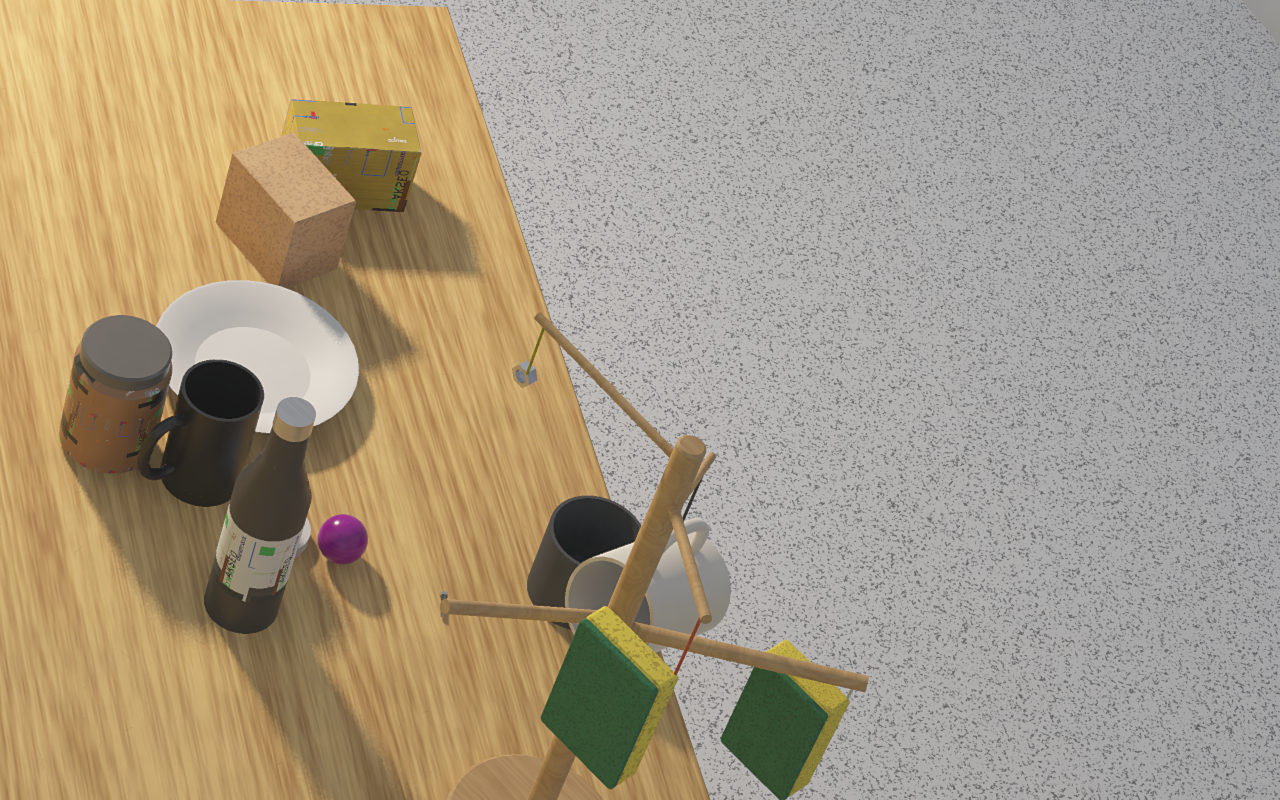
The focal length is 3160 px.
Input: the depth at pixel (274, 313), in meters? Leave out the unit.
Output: 2.73
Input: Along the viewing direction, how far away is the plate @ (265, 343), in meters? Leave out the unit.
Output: 2.71
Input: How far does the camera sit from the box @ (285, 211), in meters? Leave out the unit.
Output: 2.71
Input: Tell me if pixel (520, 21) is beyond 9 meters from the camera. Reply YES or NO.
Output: NO
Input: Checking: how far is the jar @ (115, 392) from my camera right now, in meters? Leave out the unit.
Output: 2.50
